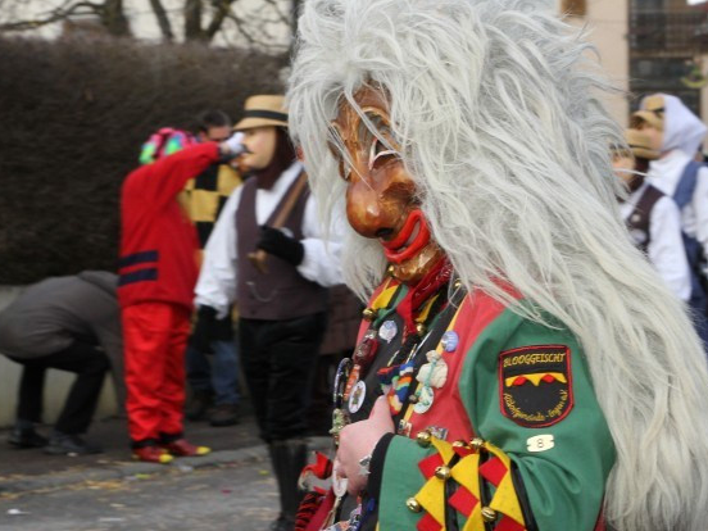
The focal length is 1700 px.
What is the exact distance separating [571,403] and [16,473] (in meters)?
8.20

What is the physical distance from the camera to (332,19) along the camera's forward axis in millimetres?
2707

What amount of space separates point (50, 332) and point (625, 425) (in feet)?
28.0

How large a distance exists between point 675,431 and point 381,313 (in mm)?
546

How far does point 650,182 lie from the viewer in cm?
949

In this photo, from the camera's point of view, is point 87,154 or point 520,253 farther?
point 87,154

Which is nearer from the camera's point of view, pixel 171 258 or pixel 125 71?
pixel 171 258

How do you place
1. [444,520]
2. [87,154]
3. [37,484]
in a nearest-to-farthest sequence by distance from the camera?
[444,520], [37,484], [87,154]

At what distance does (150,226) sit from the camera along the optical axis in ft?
33.9

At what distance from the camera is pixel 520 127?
249 cm

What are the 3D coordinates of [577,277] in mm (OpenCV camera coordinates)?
(319, 17, 2428)

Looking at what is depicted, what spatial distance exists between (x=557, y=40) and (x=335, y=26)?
1.14 ft

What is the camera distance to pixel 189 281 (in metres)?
10.5

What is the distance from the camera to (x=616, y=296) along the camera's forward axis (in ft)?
7.94

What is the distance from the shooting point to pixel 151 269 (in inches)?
408

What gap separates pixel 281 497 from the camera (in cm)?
770

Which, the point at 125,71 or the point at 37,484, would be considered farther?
the point at 125,71

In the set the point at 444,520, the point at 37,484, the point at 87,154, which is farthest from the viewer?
the point at 87,154

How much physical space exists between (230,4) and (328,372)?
6.16 metres

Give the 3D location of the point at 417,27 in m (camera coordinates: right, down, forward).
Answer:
(0.09, -0.35, 2.54)

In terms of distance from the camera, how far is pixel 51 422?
1223 cm

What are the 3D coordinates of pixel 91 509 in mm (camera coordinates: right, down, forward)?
(-1401, 1305, 9053)

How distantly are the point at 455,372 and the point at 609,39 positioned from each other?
3382 cm
